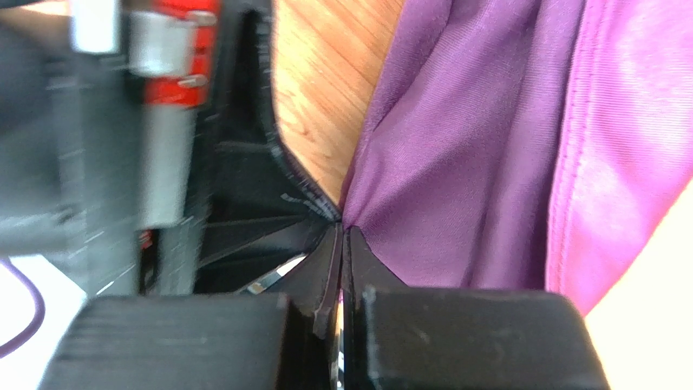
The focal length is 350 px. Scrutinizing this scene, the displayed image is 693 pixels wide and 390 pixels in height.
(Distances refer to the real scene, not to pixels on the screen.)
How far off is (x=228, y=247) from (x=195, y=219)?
1.15 inches

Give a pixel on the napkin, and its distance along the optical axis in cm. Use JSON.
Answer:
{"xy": [488, 162], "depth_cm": 13.0}

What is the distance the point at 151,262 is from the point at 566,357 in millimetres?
90

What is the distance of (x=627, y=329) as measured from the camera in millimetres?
147

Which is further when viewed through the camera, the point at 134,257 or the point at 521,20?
the point at 521,20

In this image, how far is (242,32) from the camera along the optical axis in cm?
6.7

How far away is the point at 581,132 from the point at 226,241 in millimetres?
119

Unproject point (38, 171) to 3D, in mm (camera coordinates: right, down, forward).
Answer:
(-55, -4, 62)

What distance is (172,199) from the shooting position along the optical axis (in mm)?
71

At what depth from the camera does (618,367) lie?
0.509 feet

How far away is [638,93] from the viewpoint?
0.102 meters

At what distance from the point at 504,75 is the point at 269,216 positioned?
9.6 centimetres

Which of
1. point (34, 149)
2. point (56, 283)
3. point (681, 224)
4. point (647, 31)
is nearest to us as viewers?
point (34, 149)

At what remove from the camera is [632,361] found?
152mm

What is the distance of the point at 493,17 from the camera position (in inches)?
4.47

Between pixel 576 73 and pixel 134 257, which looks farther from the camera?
pixel 576 73

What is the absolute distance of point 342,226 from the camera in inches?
5.81

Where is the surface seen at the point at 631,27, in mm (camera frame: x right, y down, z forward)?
(83, -48, 100)
